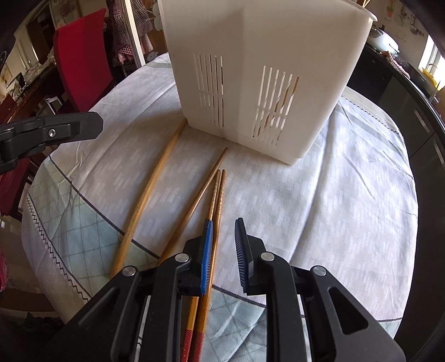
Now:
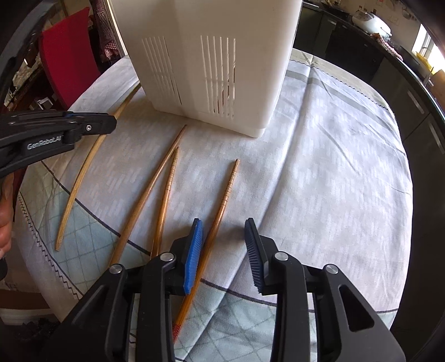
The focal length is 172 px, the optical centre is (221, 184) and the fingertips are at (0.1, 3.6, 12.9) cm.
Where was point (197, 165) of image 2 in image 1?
[239, 190]
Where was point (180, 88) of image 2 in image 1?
[226, 111]
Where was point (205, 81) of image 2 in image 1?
[256, 109]
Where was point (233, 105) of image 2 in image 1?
[278, 135]
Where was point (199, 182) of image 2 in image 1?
[241, 206]
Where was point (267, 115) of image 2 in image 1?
[308, 147]
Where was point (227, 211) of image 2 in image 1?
[268, 235]
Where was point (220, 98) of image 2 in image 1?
[263, 125]
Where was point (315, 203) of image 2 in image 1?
[340, 226]
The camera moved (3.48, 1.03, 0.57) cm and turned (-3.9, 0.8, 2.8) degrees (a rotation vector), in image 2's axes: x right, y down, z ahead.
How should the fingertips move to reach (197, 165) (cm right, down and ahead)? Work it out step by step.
In image 1: (239, 190)
Lens distortion: small
With the camera's turn undone = (239, 190) rotated by (3.9, -0.8, -2.8) degrees = (237, 177)
Shift in x = 237 - 197 = 40 px
Pixels from centre = 237 - 221 = 16 px
Depth = (focal length * move right - pixels from centre * move ahead) / shift = (172 * 3.48 - 16 * 0.57) / 40 = (598.56 - 9.12) / 40 = 589.44 / 40 = 14.7 cm
Right of the camera = (x - centre x) * depth / focal length = (197 - 221) * 14.7 / 172 = -2.1 cm
Down from the camera = (y - centre y) * depth / focal length = (165 - 184) * 14.7 / 172 = -1.6 cm
Offset = (right, down, depth) - fingertips = (-2.1, -1.6, 14.7) - (0.1, 3.6, 12.9) = (-2.2, -5.2, 1.8) cm
If I closed now, would that point be between the fingertips? no
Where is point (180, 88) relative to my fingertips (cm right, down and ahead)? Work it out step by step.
In image 1: (226, 111)
Lens distortion: too large to triangulate
Estimated depth: about 13.0 cm
Right of the camera: about -3.5 cm
Down from the camera: about -8.3 cm
Offset = (right, down, depth) - fingertips = (-3.5, -8.3, 13.0) - (0.1, 3.6, 12.9) = (-3.6, -11.9, 0.1) cm
If I closed now, would that point be between the fingertips? no
